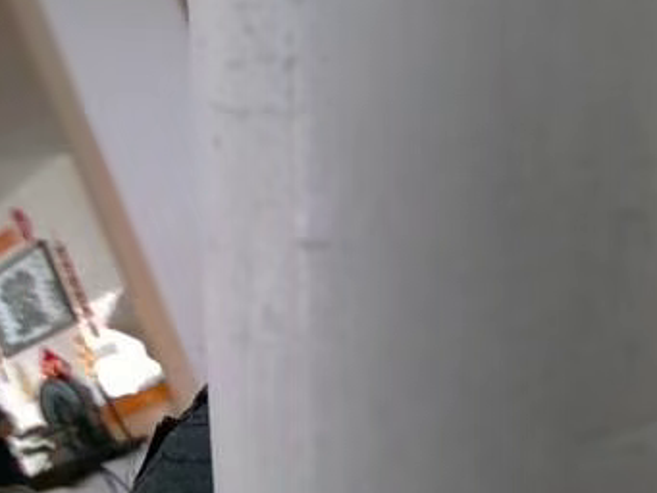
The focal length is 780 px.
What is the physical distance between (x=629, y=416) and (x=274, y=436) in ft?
0.085

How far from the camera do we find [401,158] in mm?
53

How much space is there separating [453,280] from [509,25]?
1.7cm

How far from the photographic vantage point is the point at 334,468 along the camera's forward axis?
52 millimetres

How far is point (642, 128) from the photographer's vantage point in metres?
0.057

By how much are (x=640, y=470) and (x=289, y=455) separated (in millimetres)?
26

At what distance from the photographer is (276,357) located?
55 millimetres

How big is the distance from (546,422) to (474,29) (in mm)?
27

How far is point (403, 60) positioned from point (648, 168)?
2.0 centimetres

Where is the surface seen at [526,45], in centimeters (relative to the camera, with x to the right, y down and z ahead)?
(1.3, -1.3, 5.4)

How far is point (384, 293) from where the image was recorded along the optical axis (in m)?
0.054

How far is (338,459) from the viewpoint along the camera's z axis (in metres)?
0.052

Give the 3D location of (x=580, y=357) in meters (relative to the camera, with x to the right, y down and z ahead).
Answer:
(0.018, 0.008, 0.056)

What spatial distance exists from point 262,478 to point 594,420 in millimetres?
24

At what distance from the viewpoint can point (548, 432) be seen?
5.4 centimetres

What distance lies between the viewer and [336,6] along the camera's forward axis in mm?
53

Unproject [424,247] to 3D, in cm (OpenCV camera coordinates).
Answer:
(0.7, 0.0, 5.4)

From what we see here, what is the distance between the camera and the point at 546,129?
5.5cm
